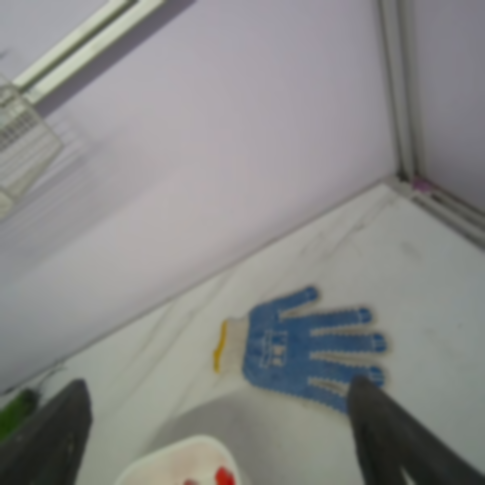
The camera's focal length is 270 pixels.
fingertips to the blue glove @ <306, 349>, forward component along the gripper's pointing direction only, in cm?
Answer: Roughly 18.9 centimetres
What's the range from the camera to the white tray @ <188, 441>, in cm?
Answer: Roughly 28.0 centimetres
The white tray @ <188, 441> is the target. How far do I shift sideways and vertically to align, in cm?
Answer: 2.9 centimetres left, then 21.3 centimetres down
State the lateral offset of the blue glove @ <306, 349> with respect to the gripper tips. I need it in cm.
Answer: 11.5 centimetres right
